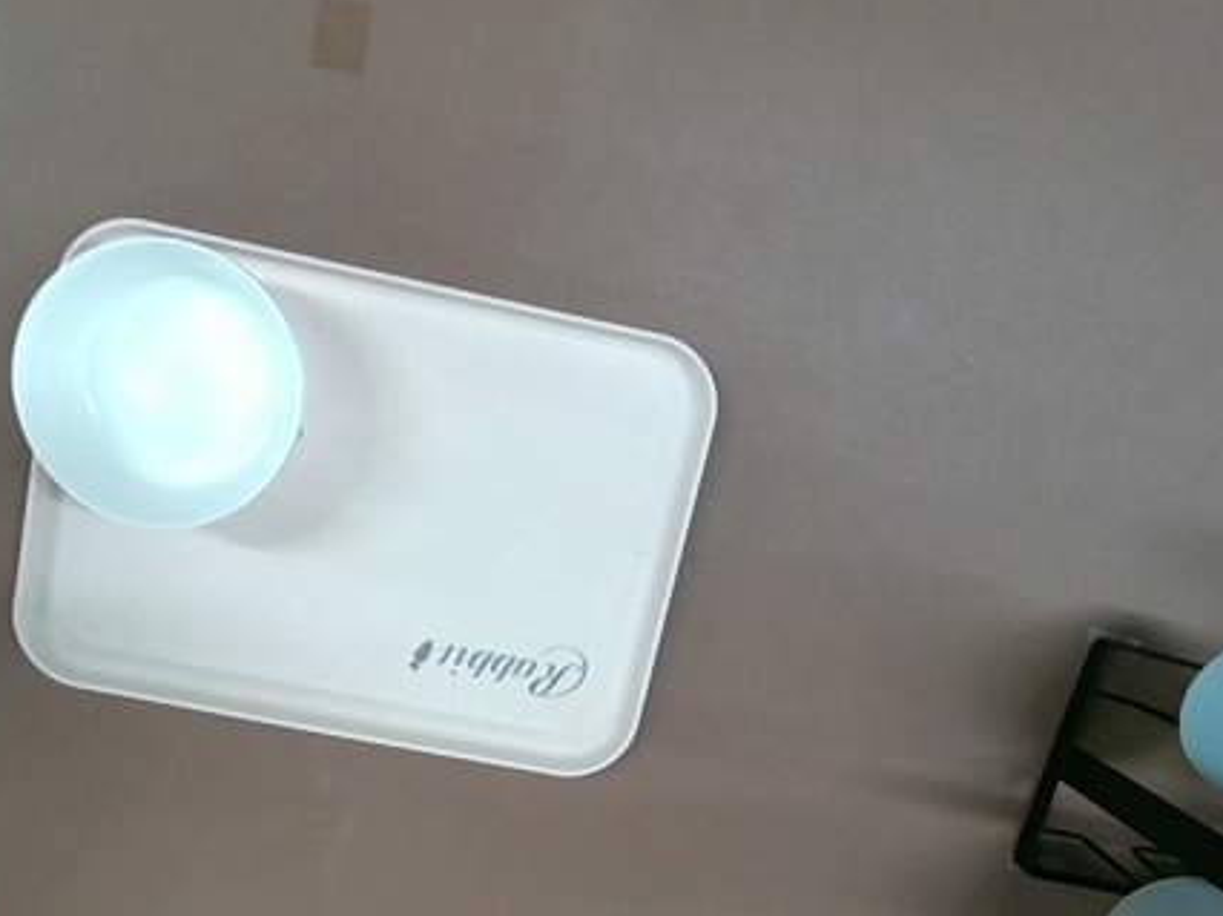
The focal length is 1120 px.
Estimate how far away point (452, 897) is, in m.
0.580
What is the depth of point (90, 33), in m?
0.481
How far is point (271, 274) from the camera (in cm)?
50.5
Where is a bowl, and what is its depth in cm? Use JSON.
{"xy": [159, 383], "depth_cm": 49.8}
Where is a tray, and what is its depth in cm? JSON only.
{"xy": [498, 547], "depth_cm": 53.9}
